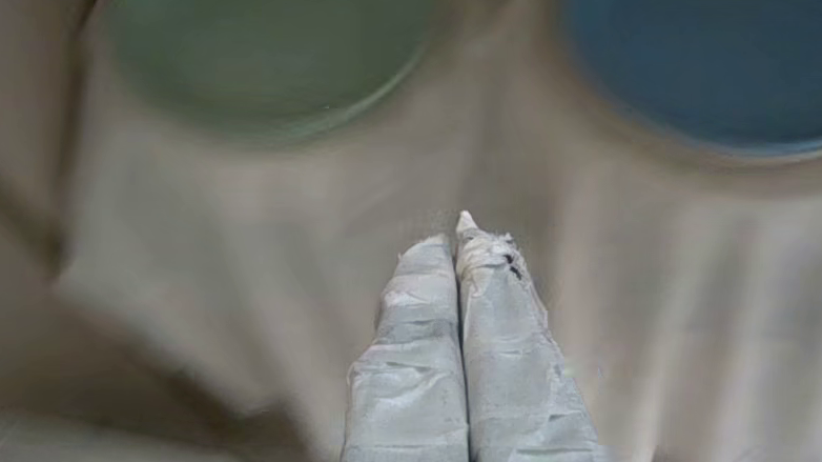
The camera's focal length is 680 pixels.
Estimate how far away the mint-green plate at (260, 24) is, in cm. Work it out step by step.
Physical size ≈ 19.8 cm
Edges: (109, 24), (432, 24)
Size in the image = 432 − 109 = 323 px
Depth = focal length × physical size ÷ size in the image = 680 × 19.8 ÷ 323 = 41.7 cm
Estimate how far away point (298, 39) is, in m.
0.419
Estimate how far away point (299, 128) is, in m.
0.374
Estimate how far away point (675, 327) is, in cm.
37.9
